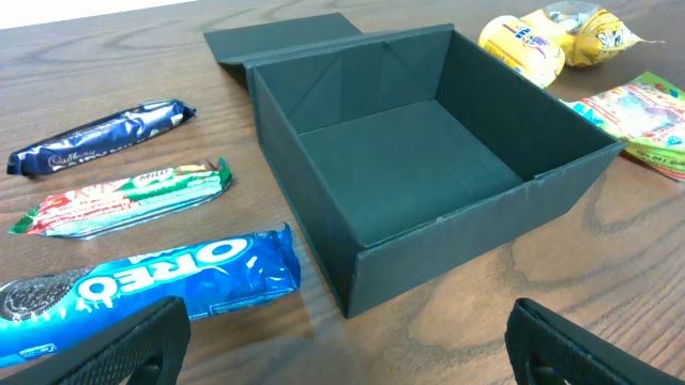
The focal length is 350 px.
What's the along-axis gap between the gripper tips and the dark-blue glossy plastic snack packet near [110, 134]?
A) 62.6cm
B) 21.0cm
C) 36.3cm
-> B) 21.0cm
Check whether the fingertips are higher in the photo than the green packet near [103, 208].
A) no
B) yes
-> A) no
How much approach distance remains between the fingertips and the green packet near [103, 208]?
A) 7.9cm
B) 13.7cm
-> B) 13.7cm
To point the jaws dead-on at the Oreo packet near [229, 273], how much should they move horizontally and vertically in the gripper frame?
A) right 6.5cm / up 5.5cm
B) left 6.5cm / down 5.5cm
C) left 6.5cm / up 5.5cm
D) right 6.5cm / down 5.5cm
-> B) left 6.5cm / down 5.5cm
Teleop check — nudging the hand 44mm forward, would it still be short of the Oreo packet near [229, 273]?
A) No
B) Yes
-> B) Yes
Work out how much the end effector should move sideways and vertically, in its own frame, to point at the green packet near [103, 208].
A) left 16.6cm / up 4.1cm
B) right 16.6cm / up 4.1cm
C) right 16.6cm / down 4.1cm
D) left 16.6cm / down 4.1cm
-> D) left 16.6cm / down 4.1cm
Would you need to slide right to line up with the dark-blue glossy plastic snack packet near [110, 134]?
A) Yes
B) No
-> B) No
